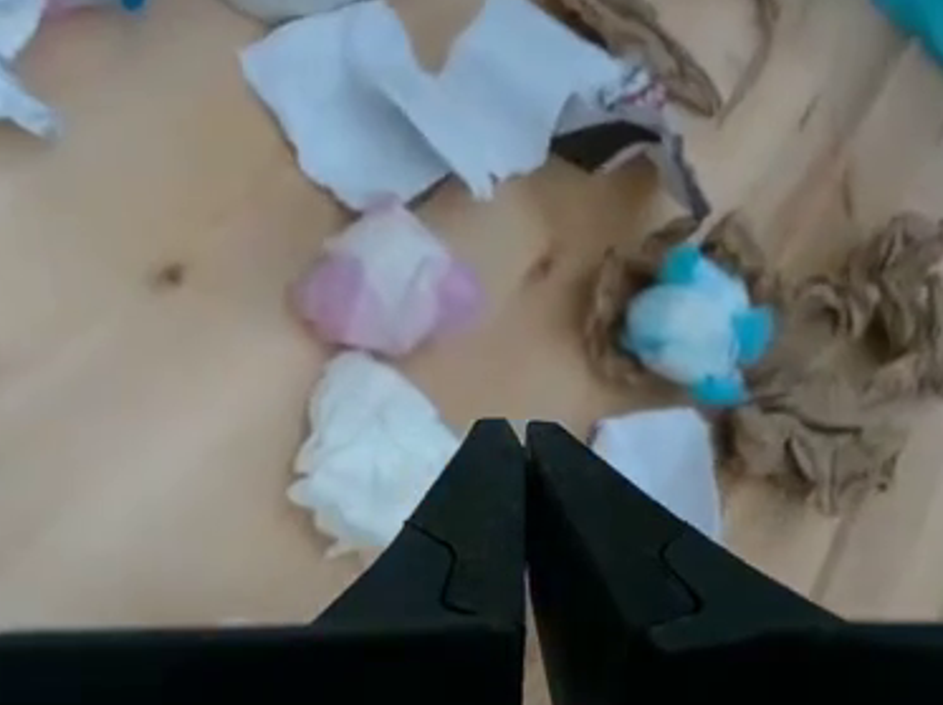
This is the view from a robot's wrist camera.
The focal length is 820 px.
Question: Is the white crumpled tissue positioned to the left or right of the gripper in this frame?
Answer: To line up with the white crumpled tissue, the gripper must shift left.

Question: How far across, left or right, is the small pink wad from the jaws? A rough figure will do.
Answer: Measured sideways from the fingers, the position of the small pink wad is 3 cm left.

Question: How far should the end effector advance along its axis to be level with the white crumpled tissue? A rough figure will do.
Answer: The gripper's remaining advance to be level with the white crumpled tissue is 13 cm.

